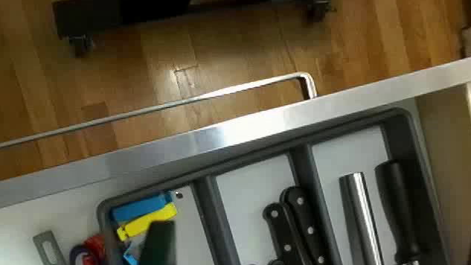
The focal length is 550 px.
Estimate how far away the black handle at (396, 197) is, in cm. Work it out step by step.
Real span ≈ 11.2 cm
Edges: (388, 161), (410, 260)
Span in pixels = √((410 − 388)² + (260 − 161)²) = 101 px
Distance = focal length × real span ÷ span in pixels = 550 × 11.2 ÷ 101 = 61.0 cm
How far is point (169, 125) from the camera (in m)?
1.23
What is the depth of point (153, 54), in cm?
121.1
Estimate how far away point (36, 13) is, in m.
1.16
